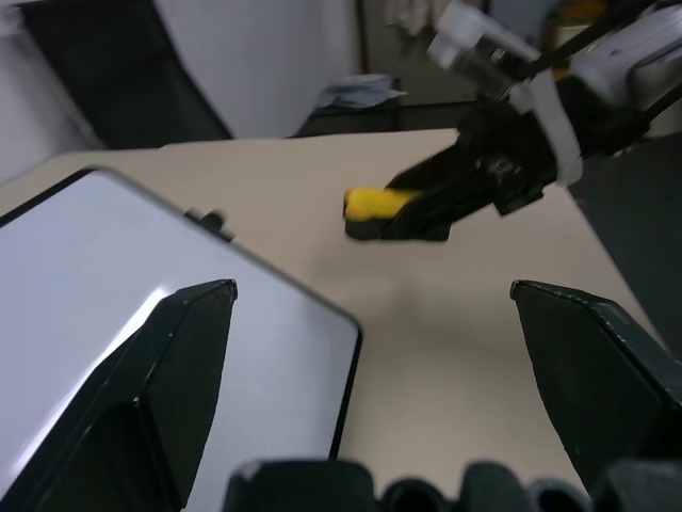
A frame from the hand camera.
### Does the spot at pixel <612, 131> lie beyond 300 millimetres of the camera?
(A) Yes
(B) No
B

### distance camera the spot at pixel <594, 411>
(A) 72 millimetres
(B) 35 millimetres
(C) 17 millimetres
A

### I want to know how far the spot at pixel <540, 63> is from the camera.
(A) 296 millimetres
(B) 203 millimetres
B

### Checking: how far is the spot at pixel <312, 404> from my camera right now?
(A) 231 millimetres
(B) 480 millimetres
A

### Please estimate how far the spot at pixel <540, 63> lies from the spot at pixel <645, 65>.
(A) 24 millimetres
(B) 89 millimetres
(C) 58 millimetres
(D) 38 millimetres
C

